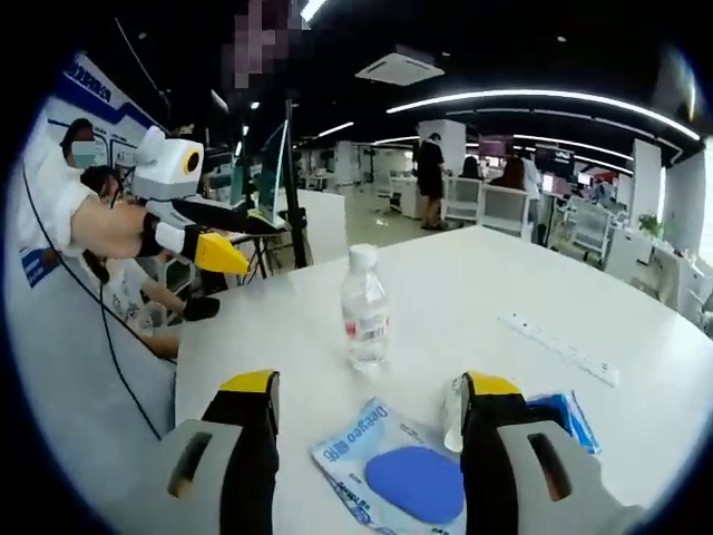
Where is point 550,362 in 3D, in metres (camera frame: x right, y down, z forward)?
(0.301, 0.149, 0.278)

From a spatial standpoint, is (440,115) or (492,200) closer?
(492,200)

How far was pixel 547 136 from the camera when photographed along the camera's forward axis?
3.370 meters

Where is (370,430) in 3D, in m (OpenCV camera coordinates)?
(0.004, 0.175, 0.218)

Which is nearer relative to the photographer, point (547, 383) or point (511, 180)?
point (547, 383)

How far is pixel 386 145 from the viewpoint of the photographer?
4979 millimetres

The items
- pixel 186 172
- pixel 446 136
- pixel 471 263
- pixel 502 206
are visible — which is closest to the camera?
pixel 186 172

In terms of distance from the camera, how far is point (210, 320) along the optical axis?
1.381 ft

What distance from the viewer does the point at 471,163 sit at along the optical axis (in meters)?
2.484

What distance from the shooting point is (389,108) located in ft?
13.895

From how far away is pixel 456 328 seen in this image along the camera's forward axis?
1.280ft

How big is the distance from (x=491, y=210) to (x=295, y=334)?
2000 mm

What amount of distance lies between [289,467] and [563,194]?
139.35 inches

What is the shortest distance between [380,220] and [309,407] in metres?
4.067

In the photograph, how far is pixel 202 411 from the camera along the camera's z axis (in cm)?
22.4

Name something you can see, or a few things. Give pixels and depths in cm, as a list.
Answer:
- wipes pack (390, 474): 16.8 cm

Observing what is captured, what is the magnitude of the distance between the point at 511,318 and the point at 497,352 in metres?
0.112

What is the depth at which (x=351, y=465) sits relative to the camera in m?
0.181
